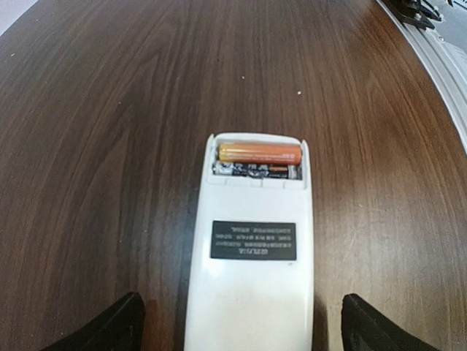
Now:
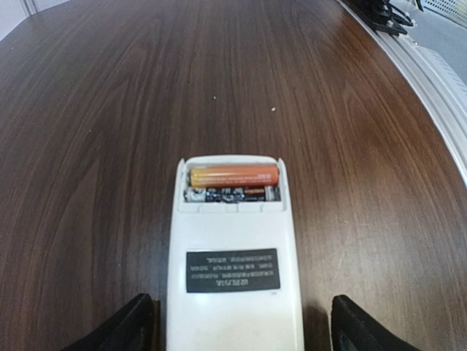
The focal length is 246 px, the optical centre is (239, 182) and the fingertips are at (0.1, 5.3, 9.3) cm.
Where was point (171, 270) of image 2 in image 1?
[197, 237]
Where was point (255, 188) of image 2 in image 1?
[279, 166]
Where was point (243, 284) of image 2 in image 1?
[263, 253]
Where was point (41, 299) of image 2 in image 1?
[66, 261]
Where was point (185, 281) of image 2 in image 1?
[210, 247]
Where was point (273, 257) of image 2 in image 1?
[292, 230]
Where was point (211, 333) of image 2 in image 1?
[231, 298]
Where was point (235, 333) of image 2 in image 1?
[252, 299]
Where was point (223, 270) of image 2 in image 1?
[246, 240]
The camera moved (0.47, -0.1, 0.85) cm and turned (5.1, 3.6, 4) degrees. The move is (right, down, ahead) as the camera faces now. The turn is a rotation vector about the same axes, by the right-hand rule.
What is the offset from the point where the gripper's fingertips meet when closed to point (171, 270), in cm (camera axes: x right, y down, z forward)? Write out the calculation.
Same point in image 1: (197, 237)
Lens distortion: too large to triangulate
Depth ≈ 9.2 cm
Right of the camera ≈ -2.8 cm
Down from the camera ≈ 3.5 cm
From the fingertips = (right, down, depth) - fingertips = (-2.8, 3.5, 9.2) - (0.1, 5.3, 9.3) = (-2.9, -1.8, -0.1) cm
Between the fingers? maybe
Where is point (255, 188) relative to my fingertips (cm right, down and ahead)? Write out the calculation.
Same point in image 1: (279, 166)
Lens distortion: small
Corrected for the turn = (279, 166) rotated by (-5.1, -3.6, -4) degrees = (263, 186)
Parallax in x = 263 - 255 = 8 px, too small to triangulate
Depth ≈ 11.7 cm
Right of the camera = (x - centre x) * depth / focal length = (255 - 239) * 11.7 / 246 = 0.8 cm
Down from the camera = (y - centre y) * depth / focal length = (188 - 182) * 11.7 / 246 = 0.3 cm
From the fingertips = (right, down, depth) - fingertips = (0.8, 0.3, 11.7) - (0.1, 5.3, 9.3) = (0.7, -5.0, 2.4) cm
Between the fingers? no
